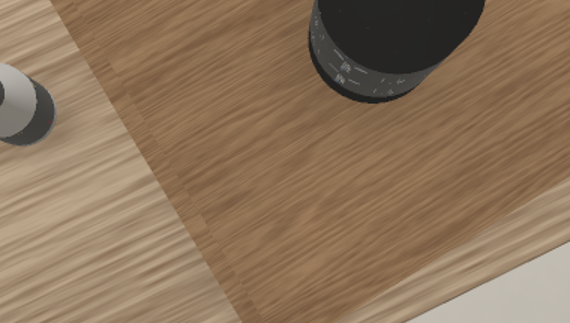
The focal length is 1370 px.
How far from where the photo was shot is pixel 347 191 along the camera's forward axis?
0.795 metres

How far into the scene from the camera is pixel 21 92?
105.6cm

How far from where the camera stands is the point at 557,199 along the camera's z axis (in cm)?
119.5

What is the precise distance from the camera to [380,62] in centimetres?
61.6

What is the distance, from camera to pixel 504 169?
796mm

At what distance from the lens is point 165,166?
0.793 meters

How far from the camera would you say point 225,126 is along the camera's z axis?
79.6 centimetres
